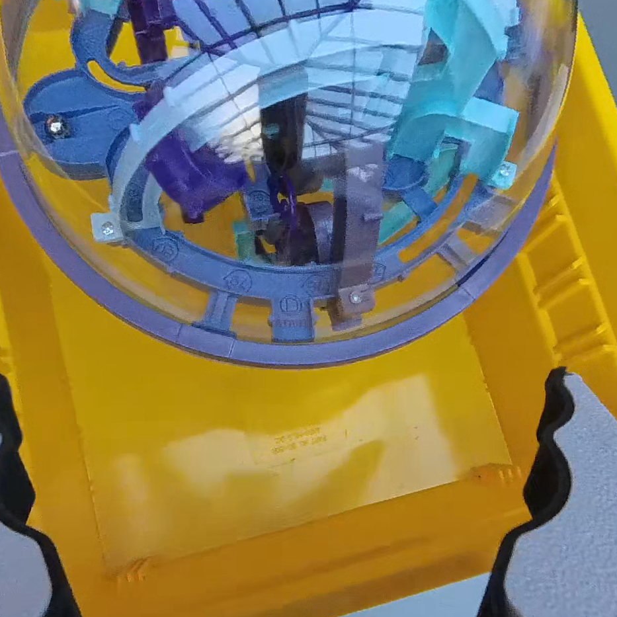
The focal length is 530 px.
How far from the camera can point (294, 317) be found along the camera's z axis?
0.492 feet

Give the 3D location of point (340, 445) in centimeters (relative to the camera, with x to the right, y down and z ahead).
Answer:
(1.3, 6.3, 23.0)

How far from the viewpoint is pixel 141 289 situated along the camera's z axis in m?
0.146

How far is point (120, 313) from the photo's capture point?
5.67 inches

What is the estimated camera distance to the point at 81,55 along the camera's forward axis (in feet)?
0.490

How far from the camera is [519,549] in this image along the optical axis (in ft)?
0.242

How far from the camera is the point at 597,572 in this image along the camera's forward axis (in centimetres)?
7.0

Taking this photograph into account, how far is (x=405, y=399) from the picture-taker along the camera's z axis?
240 millimetres

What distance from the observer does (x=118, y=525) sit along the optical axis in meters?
0.207

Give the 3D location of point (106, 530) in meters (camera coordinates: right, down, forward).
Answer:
(-0.086, 0.094, 0.206)

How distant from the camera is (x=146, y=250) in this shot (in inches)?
5.80

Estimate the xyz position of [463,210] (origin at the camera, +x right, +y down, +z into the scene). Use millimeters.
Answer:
(42, -25, 157)
